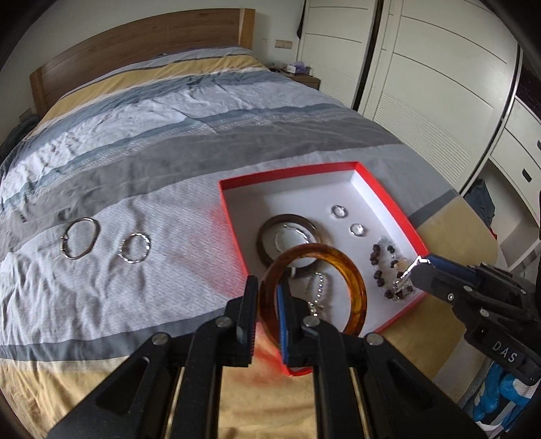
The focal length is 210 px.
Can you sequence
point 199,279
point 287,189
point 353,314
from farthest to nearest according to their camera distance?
1. point 287,189
2. point 199,279
3. point 353,314

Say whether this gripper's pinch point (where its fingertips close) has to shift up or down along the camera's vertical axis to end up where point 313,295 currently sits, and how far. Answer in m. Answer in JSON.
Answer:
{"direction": "down", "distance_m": 0.032}

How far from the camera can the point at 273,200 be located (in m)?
0.261

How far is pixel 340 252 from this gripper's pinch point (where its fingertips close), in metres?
0.053

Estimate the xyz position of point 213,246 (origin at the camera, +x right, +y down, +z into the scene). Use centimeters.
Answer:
(-5.7, 2.0, 21.4)

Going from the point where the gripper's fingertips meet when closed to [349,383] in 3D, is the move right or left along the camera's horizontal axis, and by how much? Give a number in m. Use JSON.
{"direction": "right", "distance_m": 0.025}

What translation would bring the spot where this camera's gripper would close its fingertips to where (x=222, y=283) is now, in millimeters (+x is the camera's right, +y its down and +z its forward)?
(-43, 19, 59)

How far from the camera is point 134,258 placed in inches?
7.74

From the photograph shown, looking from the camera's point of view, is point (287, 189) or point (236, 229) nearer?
point (236, 229)

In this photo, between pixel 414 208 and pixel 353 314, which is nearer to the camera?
pixel 353 314

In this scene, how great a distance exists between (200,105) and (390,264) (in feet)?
1.895

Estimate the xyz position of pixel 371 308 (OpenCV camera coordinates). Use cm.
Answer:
(10.9, 8.5, 18.6)

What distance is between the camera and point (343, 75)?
114.9cm

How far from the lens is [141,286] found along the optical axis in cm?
17.8

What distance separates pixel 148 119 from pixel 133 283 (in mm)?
465

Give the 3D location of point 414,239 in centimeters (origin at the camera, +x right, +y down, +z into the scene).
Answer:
(18.1, 1.5, 20.9)

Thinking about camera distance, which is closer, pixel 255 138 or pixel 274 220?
pixel 274 220

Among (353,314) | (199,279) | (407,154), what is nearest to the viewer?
(353,314)

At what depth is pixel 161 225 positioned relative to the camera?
0.742 ft

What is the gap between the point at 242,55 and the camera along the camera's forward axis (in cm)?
97.5

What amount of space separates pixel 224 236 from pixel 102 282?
0.155 m

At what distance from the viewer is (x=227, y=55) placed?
3.107ft

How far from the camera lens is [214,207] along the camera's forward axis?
0.246 metres

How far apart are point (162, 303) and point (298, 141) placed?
0.336 metres

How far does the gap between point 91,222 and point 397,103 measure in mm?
1441

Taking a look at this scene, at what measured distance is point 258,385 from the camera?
13.6 cm

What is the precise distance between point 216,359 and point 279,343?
4.9 cm
